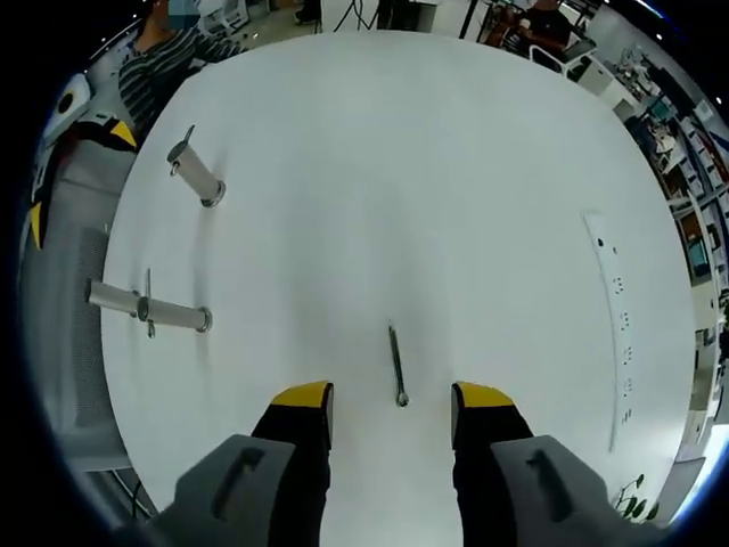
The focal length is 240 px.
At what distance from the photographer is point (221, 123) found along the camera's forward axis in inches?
7.36

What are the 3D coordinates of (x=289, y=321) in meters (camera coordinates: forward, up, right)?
(0.144, -0.028, -0.057)

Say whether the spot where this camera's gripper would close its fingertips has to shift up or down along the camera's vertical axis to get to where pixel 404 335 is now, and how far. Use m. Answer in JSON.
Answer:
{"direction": "up", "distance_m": 0.026}

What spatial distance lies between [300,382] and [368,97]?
0.872 feet

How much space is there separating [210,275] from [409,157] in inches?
7.18

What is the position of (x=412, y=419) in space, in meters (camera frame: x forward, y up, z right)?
(0.133, -0.090, 0.021)

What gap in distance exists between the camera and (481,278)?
0.158 m

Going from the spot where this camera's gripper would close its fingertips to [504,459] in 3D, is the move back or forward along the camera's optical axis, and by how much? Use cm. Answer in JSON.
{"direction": "back", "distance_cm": 7.7}

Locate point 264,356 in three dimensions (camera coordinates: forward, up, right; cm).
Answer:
(13.7, -5.0, -7.4)

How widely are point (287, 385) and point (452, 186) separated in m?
0.188

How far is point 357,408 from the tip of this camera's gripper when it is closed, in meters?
0.027

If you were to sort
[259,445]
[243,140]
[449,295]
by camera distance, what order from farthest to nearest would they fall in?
1. [243,140]
2. [449,295]
3. [259,445]

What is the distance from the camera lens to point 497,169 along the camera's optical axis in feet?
0.609

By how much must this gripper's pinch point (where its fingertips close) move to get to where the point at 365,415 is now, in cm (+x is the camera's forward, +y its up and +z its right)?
(0.7, -2.3, -1.3)

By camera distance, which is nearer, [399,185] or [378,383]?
[378,383]

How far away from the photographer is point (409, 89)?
0.688ft

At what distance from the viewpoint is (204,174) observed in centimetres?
14.0

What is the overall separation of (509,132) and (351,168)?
18.5 cm

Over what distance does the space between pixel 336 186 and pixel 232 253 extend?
9.2 centimetres

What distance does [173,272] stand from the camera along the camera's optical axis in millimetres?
145

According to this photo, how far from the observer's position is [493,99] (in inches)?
8.69

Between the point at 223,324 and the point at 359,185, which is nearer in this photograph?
the point at 223,324

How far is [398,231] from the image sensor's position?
6.41 inches

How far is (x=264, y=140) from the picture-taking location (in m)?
0.180

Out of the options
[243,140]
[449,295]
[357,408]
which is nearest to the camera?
[357,408]

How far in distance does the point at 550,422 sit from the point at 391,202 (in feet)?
0.721

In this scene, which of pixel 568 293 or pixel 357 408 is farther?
pixel 568 293
